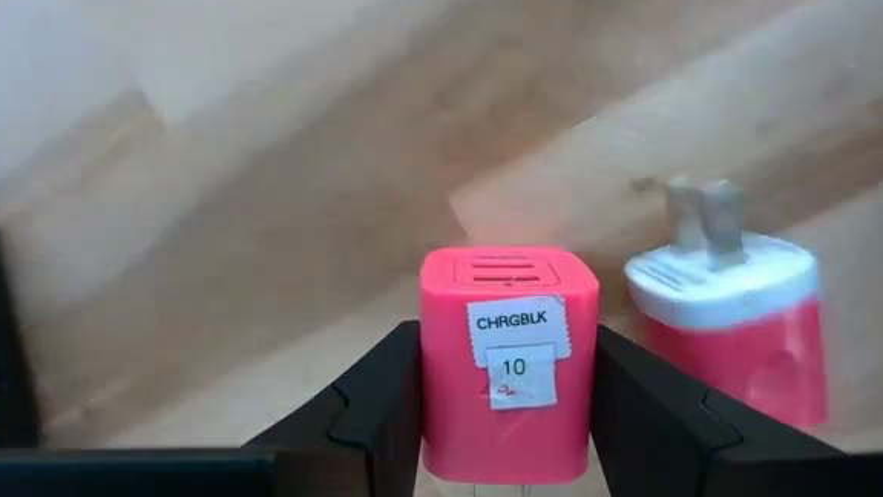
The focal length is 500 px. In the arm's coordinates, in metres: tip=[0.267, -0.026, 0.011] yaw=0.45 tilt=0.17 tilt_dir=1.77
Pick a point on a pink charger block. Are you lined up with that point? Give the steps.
Pink charger block: at (509, 384)
Going straight down, the gripper lands at: (498, 348)
Gap right in the picture: about -0.001 m
Gap up in the picture: about 0.000 m
Picture right, in the arm's axes = (cos(yaw), sin(yaw)) = (cos(0.45), sin(0.45)) = (0.900, 0.435)
Picture up, in the arm's axes = (-sin(yaw), cos(yaw)) = (-0.435, 0.900)
Move = gap right * picture right + gap up * picture up = -0.001 * (0.900, 0.435) + 0.000 * (-0.435, 0.900) = (-0.001, 0.000) m
New position = tip + move = (0.267, -0.026) + (-0.001, 0.000) = (0.266, -0.026) m
Length of the move = sqrt((-0.001)^2 + 0.000^2) = 0.001 m
Lined up (within 0.02 m)? 0.001 < 0.02, so yes
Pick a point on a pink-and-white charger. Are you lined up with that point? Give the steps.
Pink-and-white charger: at (725, 327)
Going straight down, the gripper lands at: (498, 348)
Gap right in the picture: about 0.043 m
Gap up in the picture: about 0.008 m
Picture right, in the arm's axes = (cos(yaw), sin(yaw)) = (cos(0.45), sin(0.45)) = (0.900, 0.435)
Picture up, in the arm's axes = (-sin(yaw), cos(yaw)) = (-0.435, 0.900)
Move = gap right * picture right + gap up * picture up = 0.043 * (0.900, 0.435) + 0.008 * (-0.435, 0.900) = (0.035, 0.026) m
New position = tip + move = (0.267, -0.026) + (0.035, 0.026) = (0.302, 0.000) m
Length of the move = sqrt(0.035^2 + 0.026^2) = 0.044 m
Lined up (within 0.02 m)? 0.044 >= 0.02, so no
